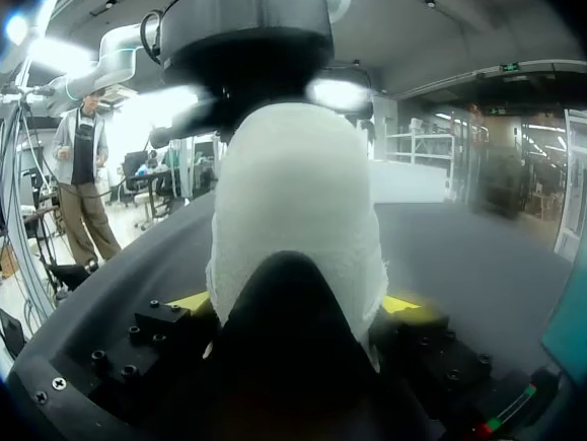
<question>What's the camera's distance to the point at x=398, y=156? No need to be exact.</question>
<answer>4.4 m</answer>
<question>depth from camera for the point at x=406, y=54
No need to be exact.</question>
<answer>2.8 m</answer>
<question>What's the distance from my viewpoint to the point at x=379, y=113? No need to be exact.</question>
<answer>4.6 m</answer>
